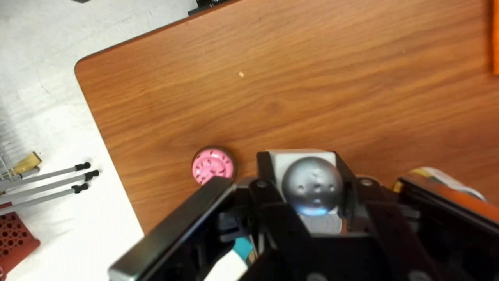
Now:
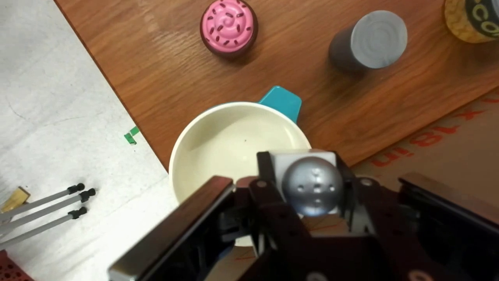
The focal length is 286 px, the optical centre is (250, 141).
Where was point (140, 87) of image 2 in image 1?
[139, 179]
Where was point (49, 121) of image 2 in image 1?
[70, 101]
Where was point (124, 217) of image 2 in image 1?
[119, 201]
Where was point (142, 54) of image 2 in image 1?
[146, 156]
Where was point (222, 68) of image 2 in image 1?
hidden
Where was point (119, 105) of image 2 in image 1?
hidden
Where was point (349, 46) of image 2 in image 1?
hidden
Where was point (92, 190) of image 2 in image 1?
[96, 171]
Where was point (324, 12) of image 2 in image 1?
hidden
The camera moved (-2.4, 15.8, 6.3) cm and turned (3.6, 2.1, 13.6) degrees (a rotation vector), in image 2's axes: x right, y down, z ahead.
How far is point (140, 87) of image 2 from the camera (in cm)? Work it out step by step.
Match in image 1: (139, 179)
Lens distortion: small
Without the rotation = (139, 179) rotated by (-3.6, -2.1, -13.6) degrees = (140, 225)
Disparity in y = 225 − 87 = 138 px
Pixels from centre = 225 − 141 = 84 px
Depth = (focal length × move down − pixels from centre × move ahead) ÷ disparity = (286 × 15.8 − 84 × 6.3) ÷ 138 = (4518.8 − 529.2) ÷ 138 = 3989.6 ÷ 138 = 28.9 cm
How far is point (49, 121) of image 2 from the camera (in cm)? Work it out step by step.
Match in image 1: (70, 101)
Lens distortion: small
Without the rotation = (70, 101) rotated by (-3.6, -2.1, -13.6) degrees = (53, 164)
Disparity in y = 164 − 121 = 43 px
Pixels from centre = 164 − 141 = 23 px
Depth = (focal length × move down − pixels from centre × move ahead) ÷ disparity = (286 × 15.8 − 23 × 6.3) ÷ 43 = (4518.8 − 144.9) ÷ 43 = 4373.9 ÷ 43 = 101.7 cm
